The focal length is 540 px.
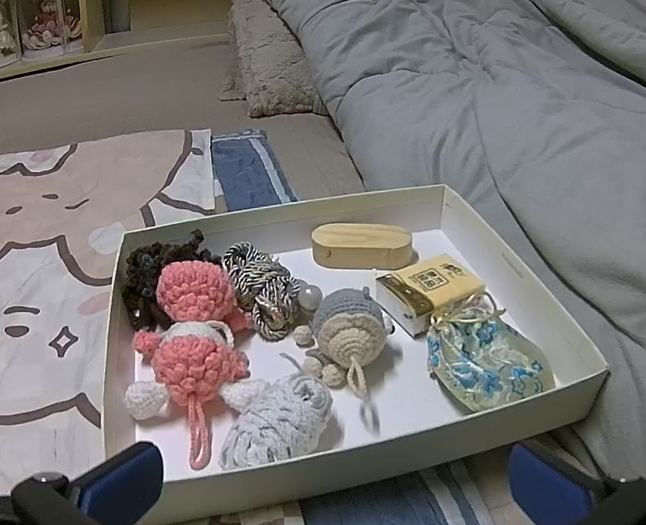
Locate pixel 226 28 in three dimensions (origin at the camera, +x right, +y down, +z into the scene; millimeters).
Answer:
(-254, -612, 1295)

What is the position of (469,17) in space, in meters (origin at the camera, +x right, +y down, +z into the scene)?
(0.215, -0.373, 0.729)

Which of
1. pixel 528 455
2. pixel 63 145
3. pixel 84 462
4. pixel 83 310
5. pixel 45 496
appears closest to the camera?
pixel 45 496

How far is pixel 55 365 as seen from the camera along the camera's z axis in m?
0.40

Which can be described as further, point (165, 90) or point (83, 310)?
point (165, 90)

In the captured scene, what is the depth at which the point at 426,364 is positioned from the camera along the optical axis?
0.39 meters

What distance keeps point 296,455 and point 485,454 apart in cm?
13.6

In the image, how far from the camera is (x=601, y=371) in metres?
0.31

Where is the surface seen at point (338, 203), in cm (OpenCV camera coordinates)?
(1.5, -5.6, 50.9)

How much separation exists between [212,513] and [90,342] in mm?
204

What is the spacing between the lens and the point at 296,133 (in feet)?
2.73

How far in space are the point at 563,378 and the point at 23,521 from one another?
36.6cm

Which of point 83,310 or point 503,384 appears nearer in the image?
point 503,384

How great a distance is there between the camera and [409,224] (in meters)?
0.54

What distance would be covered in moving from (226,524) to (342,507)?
7.0 cm

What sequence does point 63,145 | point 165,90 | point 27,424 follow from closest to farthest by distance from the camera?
point 27,424 → point 63,145 → point 165,90

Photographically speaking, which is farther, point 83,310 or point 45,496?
point 83,310

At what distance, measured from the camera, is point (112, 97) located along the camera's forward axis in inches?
37.33

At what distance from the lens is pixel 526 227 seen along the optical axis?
0.43 m

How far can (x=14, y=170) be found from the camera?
2.217 ft

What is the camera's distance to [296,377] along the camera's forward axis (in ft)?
1.08

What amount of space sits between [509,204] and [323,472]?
29.9 centimetres

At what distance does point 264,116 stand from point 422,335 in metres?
0.60
